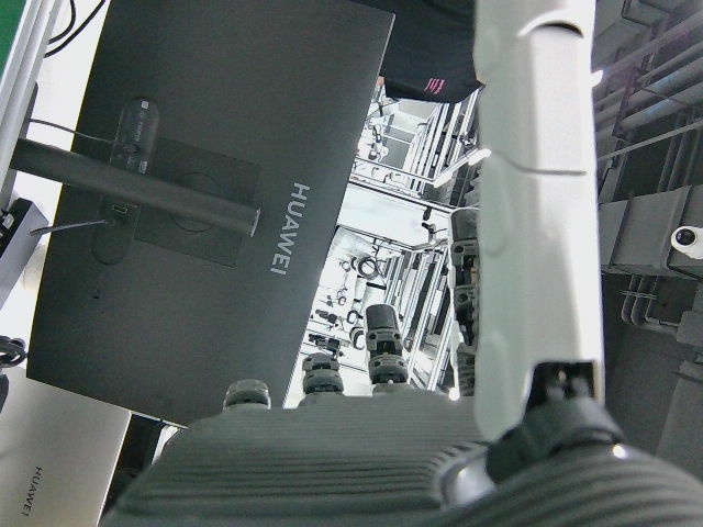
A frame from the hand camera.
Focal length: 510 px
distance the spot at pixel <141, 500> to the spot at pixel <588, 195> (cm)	7.8
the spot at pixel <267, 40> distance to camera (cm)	56.4
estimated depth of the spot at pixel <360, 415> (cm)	9.2
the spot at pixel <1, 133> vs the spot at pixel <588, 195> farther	spot at pixel <1, 133>
